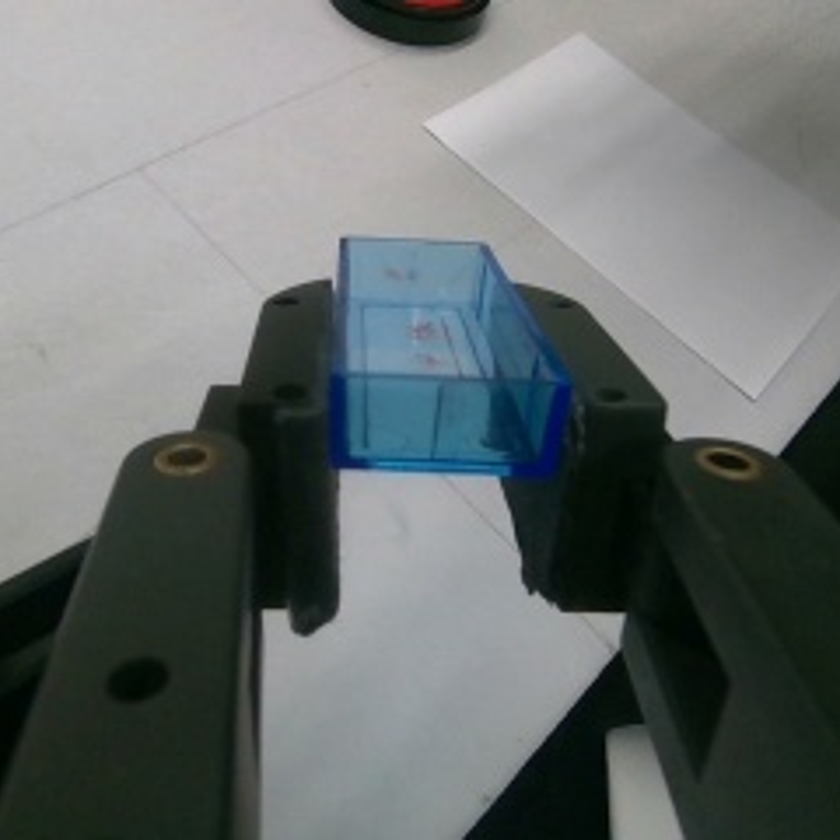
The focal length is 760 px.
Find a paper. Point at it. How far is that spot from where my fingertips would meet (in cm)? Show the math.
Where the fingertips would meet: pixel (398, 387), depth: about 10.8 cm
Paper: pixel (733, 257), depth: about 27.4 cm
Ahead = object depth - fingertip depth = 27.4 - 10.8 = 16.6 cm
Right of the fingertips: about 12.9 cm
Down from the fingertips: about -5.4 cm
Total distance = sqrt(ahead^2 + right^2 + down^2) = sqrt(16.6^2 + 12.9^2 + (-5.4)^2) = 21.7 cm
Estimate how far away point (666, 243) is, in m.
0.27
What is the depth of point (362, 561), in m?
0.19
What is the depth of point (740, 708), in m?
0.06
